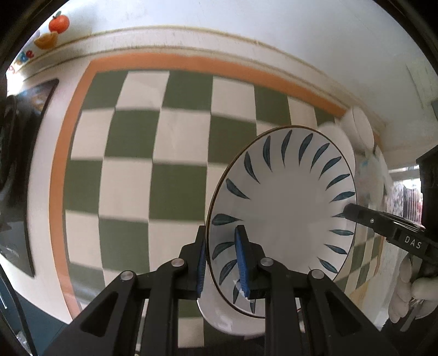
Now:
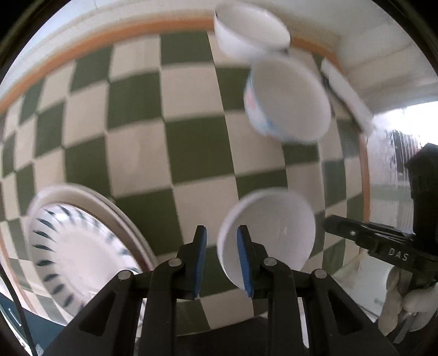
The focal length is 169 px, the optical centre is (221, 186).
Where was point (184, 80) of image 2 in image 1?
hidden
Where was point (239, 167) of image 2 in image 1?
hidden
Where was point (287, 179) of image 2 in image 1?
hidden
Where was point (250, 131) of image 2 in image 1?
hidden
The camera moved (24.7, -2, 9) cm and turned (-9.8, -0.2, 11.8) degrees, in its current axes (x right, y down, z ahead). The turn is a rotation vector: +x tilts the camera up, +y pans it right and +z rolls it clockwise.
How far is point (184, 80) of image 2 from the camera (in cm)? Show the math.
In image 1: hidden, so can't triangulate
Depth ≈ 18.6 cm
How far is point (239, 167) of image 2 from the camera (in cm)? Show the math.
In image 1: hidden, so can't triangulate
Depth ≈ 21.2 cm
